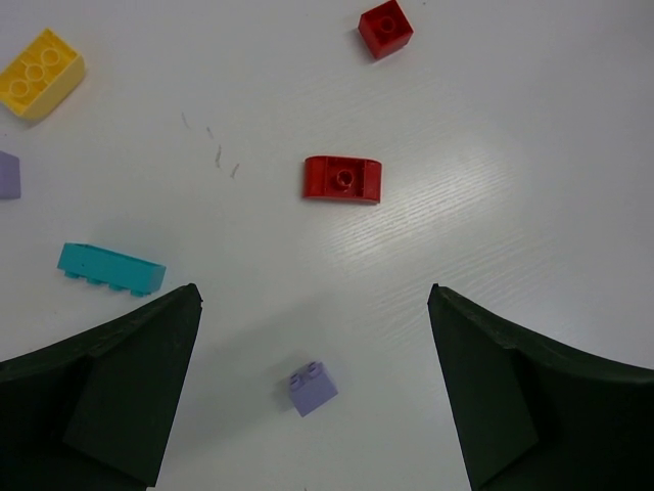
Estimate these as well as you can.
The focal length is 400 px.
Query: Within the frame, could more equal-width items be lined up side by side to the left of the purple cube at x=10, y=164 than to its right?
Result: no
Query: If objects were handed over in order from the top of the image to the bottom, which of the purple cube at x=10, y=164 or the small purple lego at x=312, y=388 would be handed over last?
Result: the small purple lego
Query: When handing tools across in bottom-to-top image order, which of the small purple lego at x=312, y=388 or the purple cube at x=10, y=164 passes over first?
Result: the small purple lego
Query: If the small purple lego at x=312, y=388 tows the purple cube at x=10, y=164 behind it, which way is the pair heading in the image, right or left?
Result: right
